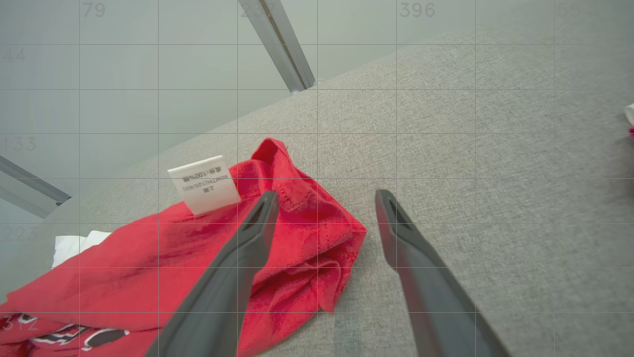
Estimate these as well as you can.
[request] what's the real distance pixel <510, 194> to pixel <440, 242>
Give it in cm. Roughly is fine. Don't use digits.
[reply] five centimetres
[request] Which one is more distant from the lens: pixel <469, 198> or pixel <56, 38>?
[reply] pixel <56, 38>
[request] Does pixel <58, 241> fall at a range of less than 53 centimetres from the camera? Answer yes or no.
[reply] yes
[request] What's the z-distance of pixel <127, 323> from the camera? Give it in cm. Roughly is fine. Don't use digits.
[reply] fifteen centimetres
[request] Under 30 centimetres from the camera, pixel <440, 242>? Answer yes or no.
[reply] yes
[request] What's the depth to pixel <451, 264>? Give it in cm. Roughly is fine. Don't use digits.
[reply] thirteen centimetres
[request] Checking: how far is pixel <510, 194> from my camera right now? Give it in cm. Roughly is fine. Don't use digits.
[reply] fourteen centimetres
